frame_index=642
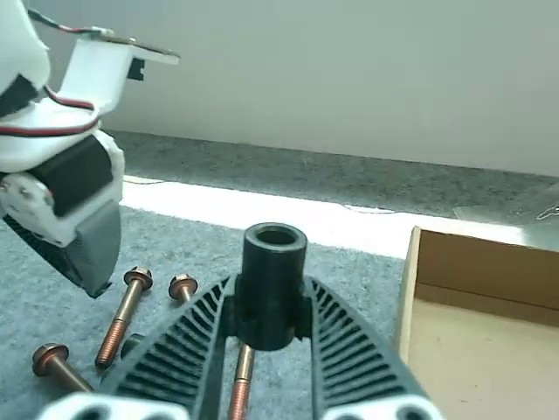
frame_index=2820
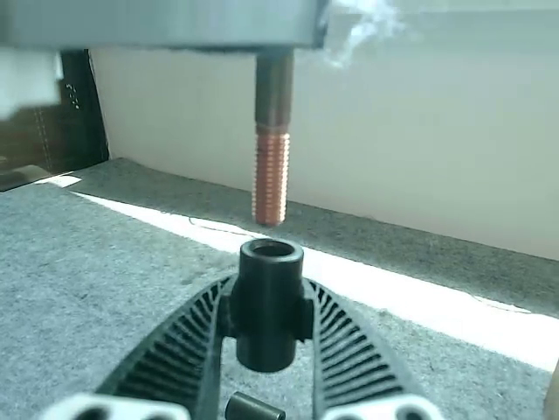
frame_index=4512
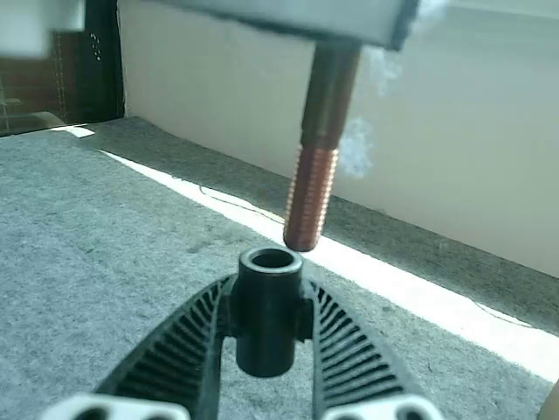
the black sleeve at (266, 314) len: 1.5in.
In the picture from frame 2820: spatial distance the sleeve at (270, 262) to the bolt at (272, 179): 1.0in.
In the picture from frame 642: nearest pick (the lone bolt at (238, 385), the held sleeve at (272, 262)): The held sleeve.
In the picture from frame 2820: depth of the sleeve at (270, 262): 4.4in.
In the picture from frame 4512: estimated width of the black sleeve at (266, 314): 0.8in.
